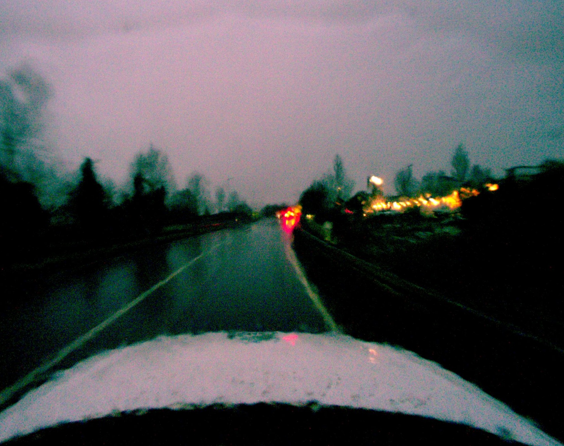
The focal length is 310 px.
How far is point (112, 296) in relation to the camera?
5.75 metres

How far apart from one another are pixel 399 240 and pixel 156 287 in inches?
651

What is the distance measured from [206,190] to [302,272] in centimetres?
3514

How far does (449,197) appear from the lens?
41.6m

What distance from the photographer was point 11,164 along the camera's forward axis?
11829 millimetres

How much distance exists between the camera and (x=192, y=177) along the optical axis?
135 feet

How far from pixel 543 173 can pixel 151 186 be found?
24.4 metres

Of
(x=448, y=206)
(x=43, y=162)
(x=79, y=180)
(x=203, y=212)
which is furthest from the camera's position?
(x=79, y=180)

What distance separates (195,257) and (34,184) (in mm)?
7612

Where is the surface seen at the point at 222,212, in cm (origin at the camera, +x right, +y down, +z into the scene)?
(-1117, -193, 5579)

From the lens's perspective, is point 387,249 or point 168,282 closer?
point 168,282

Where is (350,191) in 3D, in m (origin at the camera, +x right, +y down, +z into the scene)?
(5.09, -2.38, 24.95)

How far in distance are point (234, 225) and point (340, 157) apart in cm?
3043

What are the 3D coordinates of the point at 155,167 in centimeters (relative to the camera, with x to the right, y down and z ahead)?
(-1084, -464, 2545)

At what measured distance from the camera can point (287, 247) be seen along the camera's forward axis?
560 inches

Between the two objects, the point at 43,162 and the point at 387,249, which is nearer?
the point at 43,162

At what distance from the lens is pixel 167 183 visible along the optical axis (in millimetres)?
26612

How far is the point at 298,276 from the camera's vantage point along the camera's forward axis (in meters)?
7.94

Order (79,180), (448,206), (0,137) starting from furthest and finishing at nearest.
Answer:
(79,180), (448,206), (0,137)

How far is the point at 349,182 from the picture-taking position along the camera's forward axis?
24965 mm

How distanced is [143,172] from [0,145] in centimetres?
1514

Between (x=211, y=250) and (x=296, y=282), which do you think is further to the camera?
(x=211, y=250)

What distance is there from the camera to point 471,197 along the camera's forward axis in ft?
118
